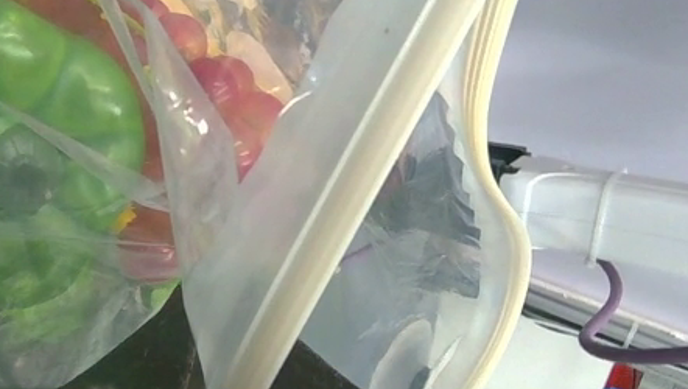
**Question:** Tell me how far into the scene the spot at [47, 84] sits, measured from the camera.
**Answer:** About 16.1 cm.

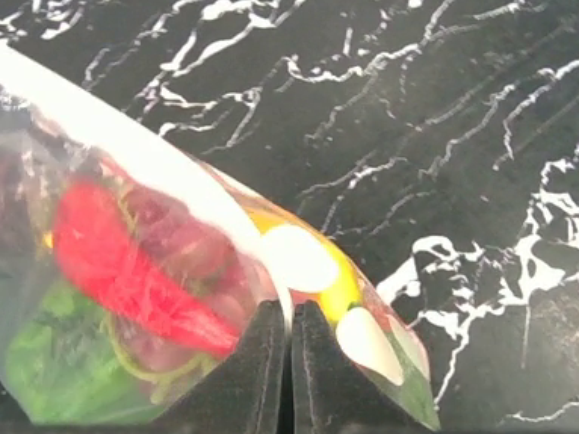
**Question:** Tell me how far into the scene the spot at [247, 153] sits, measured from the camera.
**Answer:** About 39.5 cm.

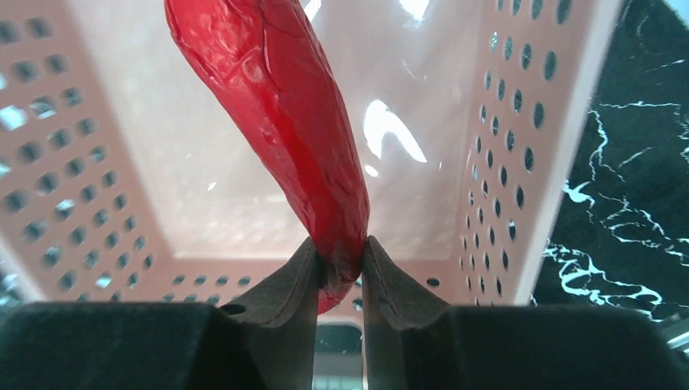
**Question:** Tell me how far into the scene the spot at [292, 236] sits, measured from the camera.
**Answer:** About 22.8 cm.

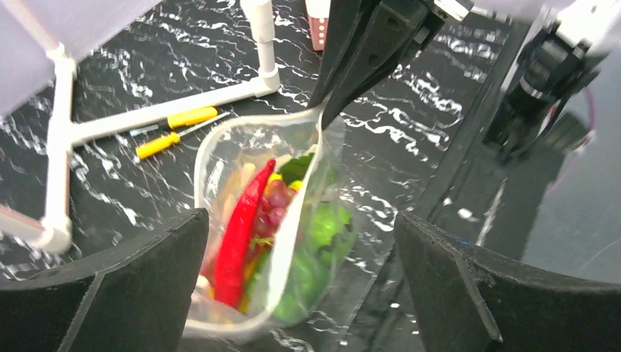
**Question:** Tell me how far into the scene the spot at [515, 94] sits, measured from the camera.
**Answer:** About 48.8 cm.

